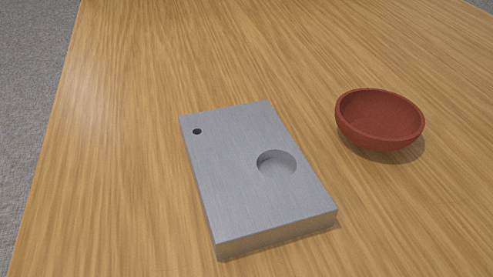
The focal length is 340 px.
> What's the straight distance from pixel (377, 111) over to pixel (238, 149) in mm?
167
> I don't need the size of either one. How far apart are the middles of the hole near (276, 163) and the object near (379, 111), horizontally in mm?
122
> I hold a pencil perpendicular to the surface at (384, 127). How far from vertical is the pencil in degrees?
1
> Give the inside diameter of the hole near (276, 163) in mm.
35
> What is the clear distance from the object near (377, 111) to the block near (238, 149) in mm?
50
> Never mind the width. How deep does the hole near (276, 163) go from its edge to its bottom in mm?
10
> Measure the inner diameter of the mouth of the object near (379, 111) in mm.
77
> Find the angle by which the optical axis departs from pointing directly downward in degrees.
48
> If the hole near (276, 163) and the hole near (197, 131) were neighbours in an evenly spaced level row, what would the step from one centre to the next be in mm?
83
